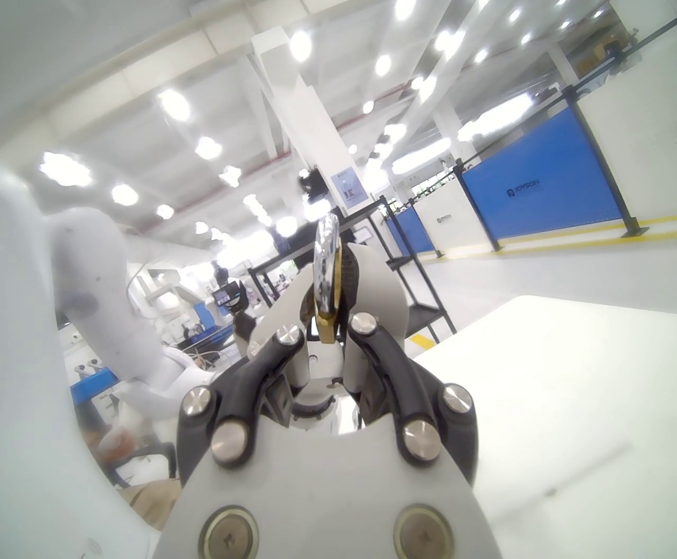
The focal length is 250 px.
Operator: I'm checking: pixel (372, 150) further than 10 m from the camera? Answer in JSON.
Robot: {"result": false}
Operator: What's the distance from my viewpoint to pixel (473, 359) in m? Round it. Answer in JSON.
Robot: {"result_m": 0.5}
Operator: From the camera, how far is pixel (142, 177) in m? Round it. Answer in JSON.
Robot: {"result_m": 3.7}
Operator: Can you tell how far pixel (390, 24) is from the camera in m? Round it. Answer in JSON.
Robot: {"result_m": 3.2}
